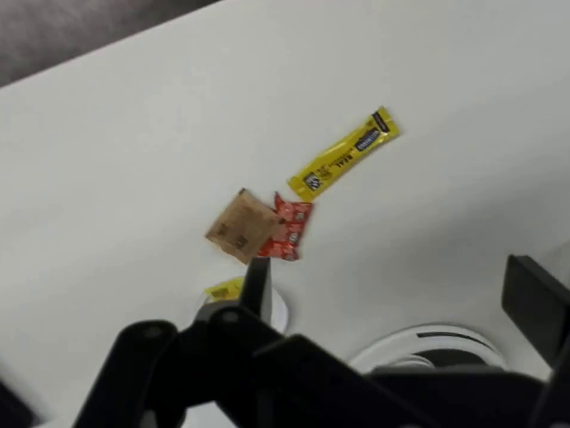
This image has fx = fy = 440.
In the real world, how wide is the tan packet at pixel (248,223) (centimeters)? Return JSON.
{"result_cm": 4.8}
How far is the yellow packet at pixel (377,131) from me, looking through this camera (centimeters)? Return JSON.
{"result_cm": 38.5}
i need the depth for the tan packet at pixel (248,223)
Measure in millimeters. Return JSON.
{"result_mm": 401}
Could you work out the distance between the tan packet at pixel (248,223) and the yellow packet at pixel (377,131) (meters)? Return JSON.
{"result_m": 0.143}
